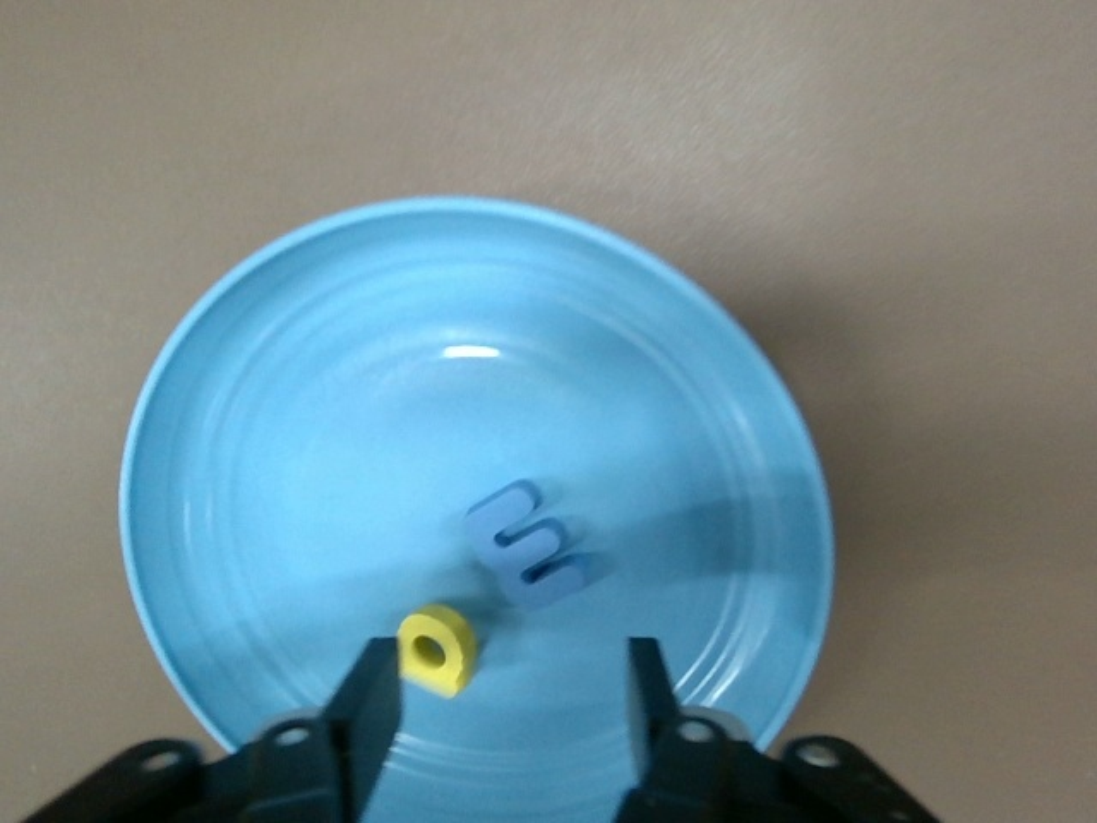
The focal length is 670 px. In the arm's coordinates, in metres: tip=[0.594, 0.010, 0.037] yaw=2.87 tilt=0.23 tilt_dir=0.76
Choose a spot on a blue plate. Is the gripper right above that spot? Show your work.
Blue plate: at (206, 393)
Going straight down, the gripper lands at: (531, 601)
Gap right in the image ≈ -0.092 m
Gap up in the image ≈ 0.062 m
Image right, in the arm's axes = (cos(yaw), sin(yaw)) = (cos(2.87), sin(2.87)) = (-0.963, 0.268)
Image up, in the arm's axes = (-sin(yaw), cos(yaw)) = (-0.268, -0.963)
Move = gap right · image right + gap up · image up = -0.092 · (-0.963, 0.268) + 0.062 · (-0.268, -0.963) = (0.072, -0.084) m
New position = tip + move = (0.594, 0.010) + (0.072, -0.084) = (0.666, -0.074) m
Length of the move = √(0.072² + (-0.084)²) = 0.111 m
Lined up (within 0.02 m)? 0.111 ≥ 0.02, so no
